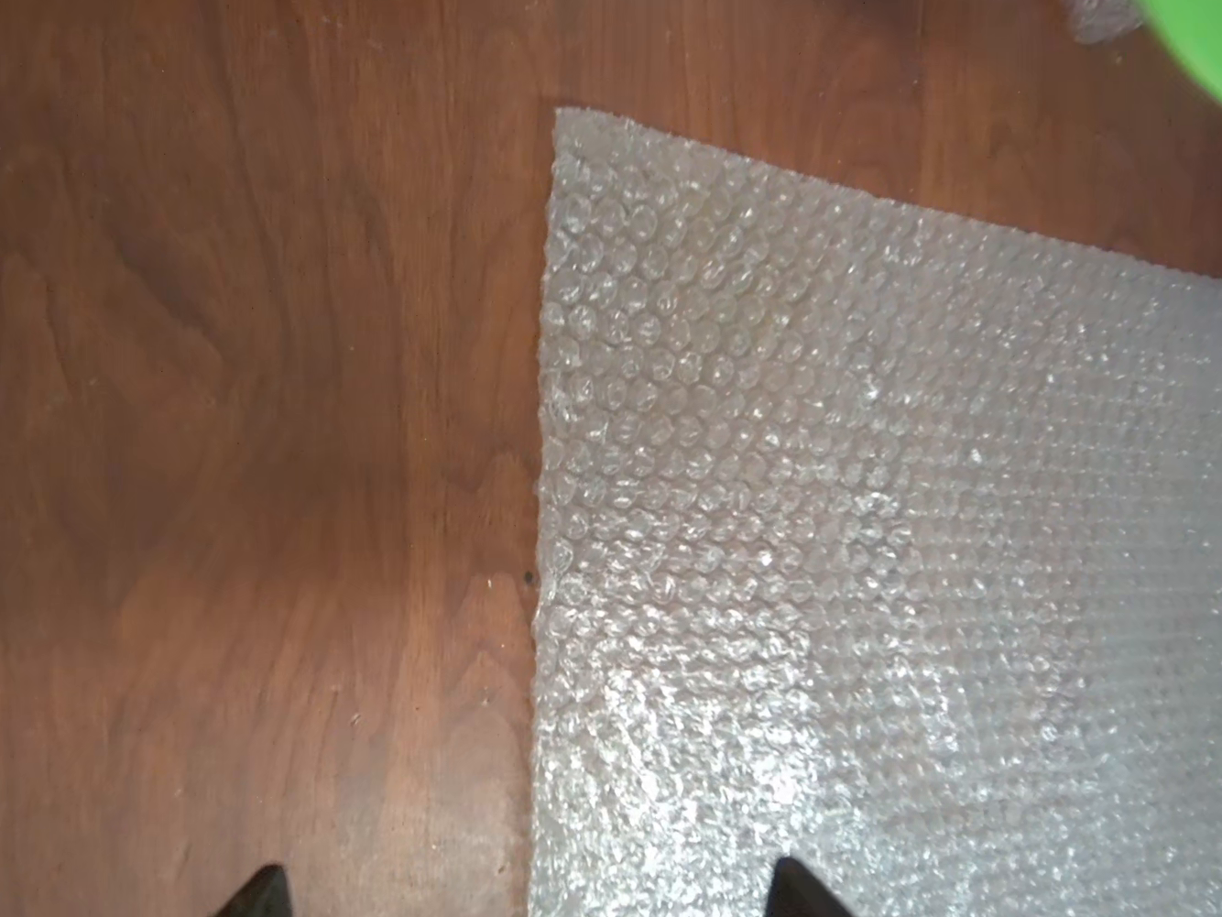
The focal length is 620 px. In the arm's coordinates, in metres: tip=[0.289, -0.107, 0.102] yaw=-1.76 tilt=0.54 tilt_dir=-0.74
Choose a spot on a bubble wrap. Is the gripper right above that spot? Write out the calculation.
Bubble wrap: at (942, 485)
Going straight down, the gripper lands at: (450, 708)
Gap right in the picture ≈ 0.180 m
Gap up in the picture ≈ 0.061 m
Picture right, in the arm's axes = (cos(yaw), sin(yaw)) = (cos(-1.76), sin(-1.76)) = (-0.188, -0.982)
Picture up, in the arm's axes = (-sin(yaw), cos(yaw)) = (0.982, -0.188)
Move = gap right * picture right + gap up * picture up = 0.180 * (-0.188, -0.982) + 0.061 * (0.982, -0.188) = (0.026, -0.188) m
Goal = tip + move = (0.289, -0.107) + (0.026, -0.188) = (0.315, -0.295) m
Distance to move = sqrt(0.026^2 + (-0.188)^2) = 0.190 m
Lined up (within 0.02 m)? 0.190 >= 0.02, so no
